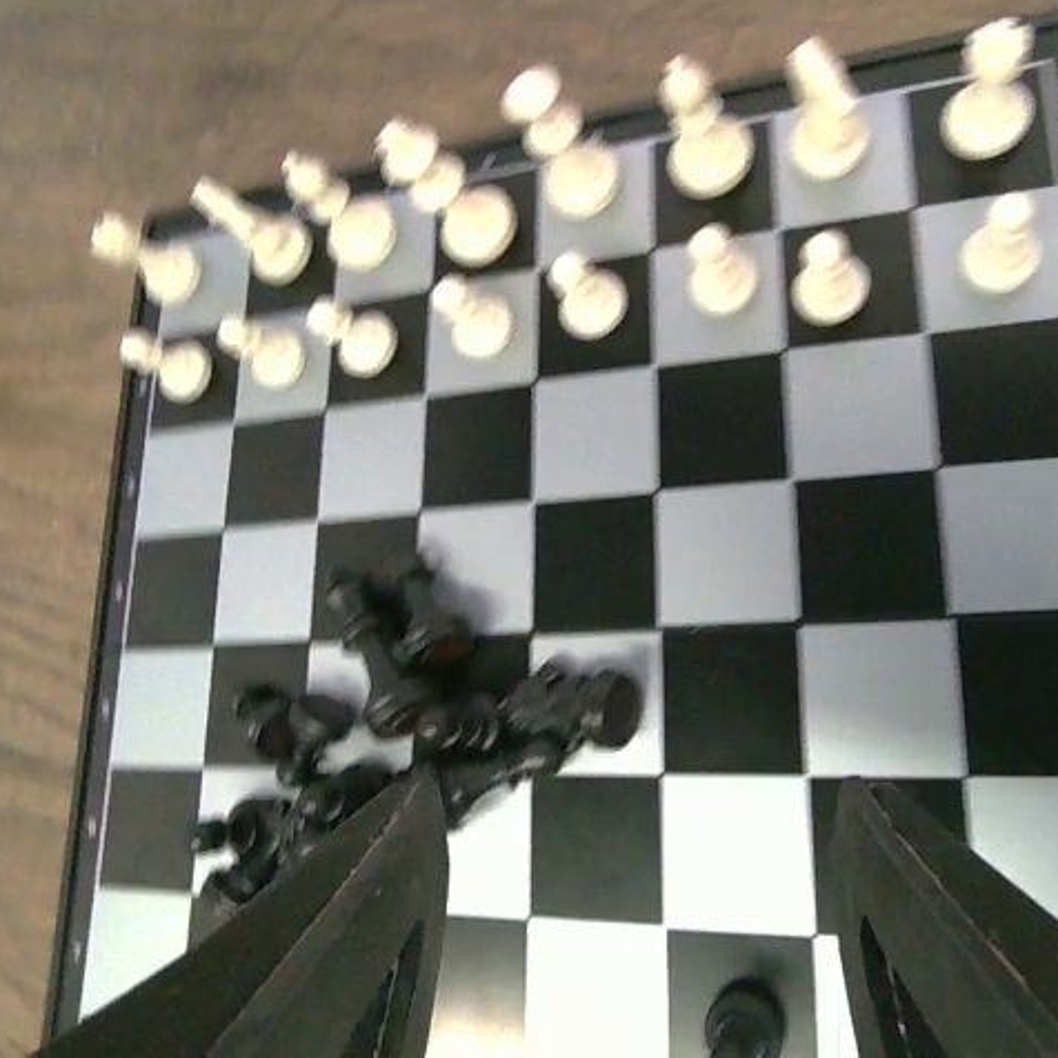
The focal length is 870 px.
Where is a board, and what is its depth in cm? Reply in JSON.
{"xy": [874, 545], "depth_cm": 18.8}
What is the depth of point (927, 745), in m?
0.177
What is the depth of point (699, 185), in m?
0.215
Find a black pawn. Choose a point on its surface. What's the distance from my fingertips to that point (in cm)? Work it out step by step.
Where the fingertips would meet: at (639, 837), depth ≈ 9.5 cm
Black pawn: at (745, 1025), depth ≈ 16.9 cm
Forward = object depth - fingertip depth = 16.9 - 9.5 = 7.4 cm
Right of the fingertips ≈ 2.2 cm
Down from the fingertips ≈ 6.4 cm
Distance = √(forward² + right² + down²) = √(7.4² + 2.2² + 6.4²) = 10.0 cm
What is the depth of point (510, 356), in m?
0.225
